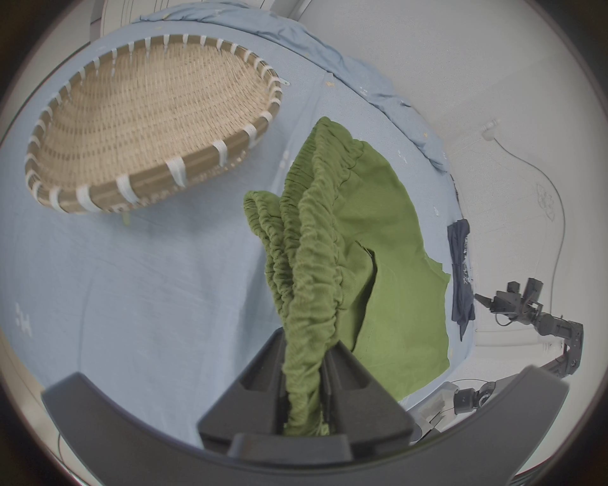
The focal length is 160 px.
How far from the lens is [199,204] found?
14.1 centimetres

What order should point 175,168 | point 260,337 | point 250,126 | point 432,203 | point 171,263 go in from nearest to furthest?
point 175,168, point 250,126, point 171,263, point 260,337, point 432,203

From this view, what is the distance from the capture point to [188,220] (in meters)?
0.13

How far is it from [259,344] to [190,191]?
0.536 ft

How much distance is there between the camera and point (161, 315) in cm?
10.6

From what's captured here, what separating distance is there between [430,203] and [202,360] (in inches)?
26.28

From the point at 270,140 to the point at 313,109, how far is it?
0.16 metres

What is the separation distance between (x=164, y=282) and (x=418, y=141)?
0.91m

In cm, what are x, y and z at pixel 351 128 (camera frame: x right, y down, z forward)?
(10.8, -26.1, 31.8)

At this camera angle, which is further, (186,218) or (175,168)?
(186,218)

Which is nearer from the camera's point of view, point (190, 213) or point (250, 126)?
point (250, 126)

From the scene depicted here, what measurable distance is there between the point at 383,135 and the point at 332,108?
0.20m

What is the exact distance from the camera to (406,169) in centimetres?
41.5

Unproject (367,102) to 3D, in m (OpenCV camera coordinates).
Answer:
(0.224, -0.499, 0.443)

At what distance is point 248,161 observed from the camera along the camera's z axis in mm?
175

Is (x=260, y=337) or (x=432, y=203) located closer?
(x=260, y=337)

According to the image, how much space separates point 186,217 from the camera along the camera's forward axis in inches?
5.26

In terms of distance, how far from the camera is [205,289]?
0.13 metres

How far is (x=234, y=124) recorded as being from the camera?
0.567 feet

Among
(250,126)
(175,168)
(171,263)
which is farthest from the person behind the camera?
(171,263)

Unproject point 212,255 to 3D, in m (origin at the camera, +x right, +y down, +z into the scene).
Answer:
(-0.083, 0.011, 0.139)

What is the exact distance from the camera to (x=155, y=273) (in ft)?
0.36

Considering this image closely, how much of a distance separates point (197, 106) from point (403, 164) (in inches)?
20.22
